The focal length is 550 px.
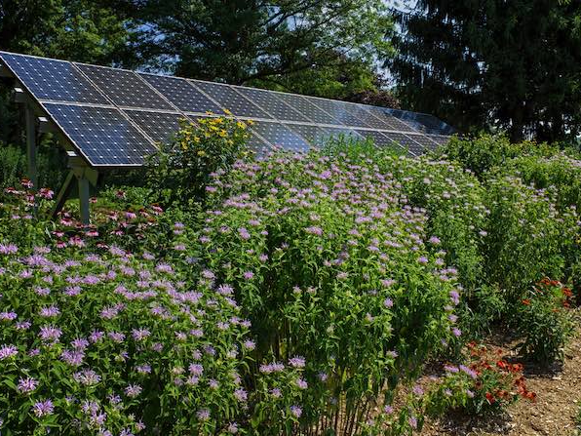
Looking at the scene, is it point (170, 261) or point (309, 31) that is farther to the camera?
point (309, 31)

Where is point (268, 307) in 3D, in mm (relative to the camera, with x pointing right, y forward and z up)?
(-120, 3004, -491)

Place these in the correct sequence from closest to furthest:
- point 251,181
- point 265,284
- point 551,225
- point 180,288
point 180,288 → point 265,284 → point 251,181 → point 551,225

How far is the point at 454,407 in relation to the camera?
354cm

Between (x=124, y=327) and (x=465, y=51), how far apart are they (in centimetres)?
1958

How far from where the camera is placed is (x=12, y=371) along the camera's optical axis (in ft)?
6.13

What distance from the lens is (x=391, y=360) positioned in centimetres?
263

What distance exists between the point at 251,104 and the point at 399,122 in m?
4.18

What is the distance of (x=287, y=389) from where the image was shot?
240 centimetres

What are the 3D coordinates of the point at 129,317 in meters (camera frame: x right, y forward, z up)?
(-0.63, 2.15, -0.39)

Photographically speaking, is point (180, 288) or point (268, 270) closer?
point (180, 288)

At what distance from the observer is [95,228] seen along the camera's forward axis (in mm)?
4394

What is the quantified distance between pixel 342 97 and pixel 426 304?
22461 mm

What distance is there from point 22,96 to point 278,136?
309cm

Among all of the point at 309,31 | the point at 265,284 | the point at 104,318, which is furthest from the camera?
the point at 309,31

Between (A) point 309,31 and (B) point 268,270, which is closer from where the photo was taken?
(B) point 268,270

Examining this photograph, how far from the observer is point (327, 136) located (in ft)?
27.4

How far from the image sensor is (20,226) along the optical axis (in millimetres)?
3861

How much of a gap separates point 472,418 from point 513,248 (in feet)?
7.08

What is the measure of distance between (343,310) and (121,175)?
4325mm

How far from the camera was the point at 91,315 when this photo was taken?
2.18 meters

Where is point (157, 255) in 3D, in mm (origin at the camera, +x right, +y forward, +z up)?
(-899, 3718, -250)

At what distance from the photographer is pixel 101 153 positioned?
5304 millimetres
